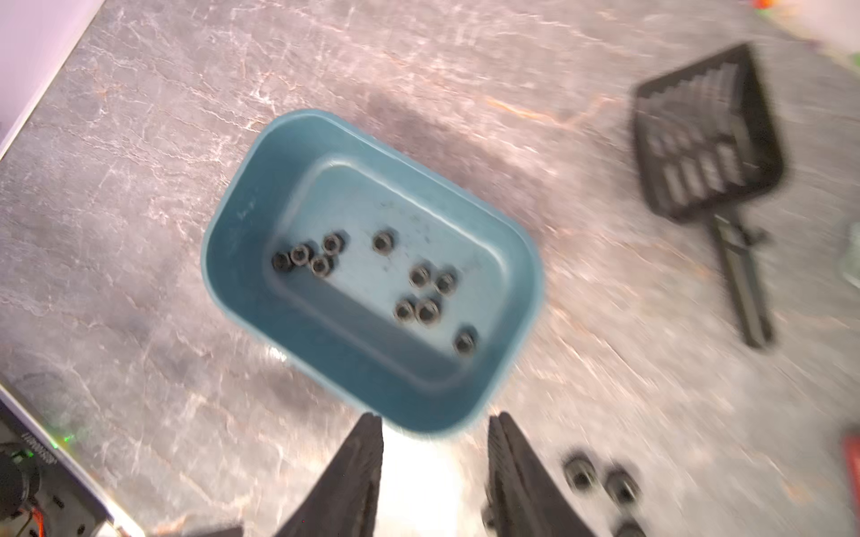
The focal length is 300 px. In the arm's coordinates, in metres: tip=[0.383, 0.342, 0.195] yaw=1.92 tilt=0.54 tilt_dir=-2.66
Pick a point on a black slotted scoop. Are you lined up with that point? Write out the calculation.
Black slotted scoop: at (707, 139)
Spot straight below the gripper: (447, 337)
Offset right in the picture ≈ 0.201 m
Offset up in the picture ≈ 0.151 m
Picture right, in the arm's axes = (cos(yaw), sin(yaw)) = (cos(1.92), sin(1.92)) = (-0.342, 0.940)
Picture up, in the arm's axes = (-sin(yaw), cos(yaw)) = (-0.940, -0.342)
Move = offset right · picture right + offset up · picture up = 0.201 · (-0.342, 0.940) + 0.151 · (-0.940, -0.342) = (-0.211, 0.137) m
Goal = tip + move = (0.383, 0.342) + (-0.211, 0.137) = (0.172, 0.479) m
Length of the move = √((-0.211)² + 0.137²) = 0.252 m
Lined up (within 0.02 m)? 0.252 ≥ 0.02, so no
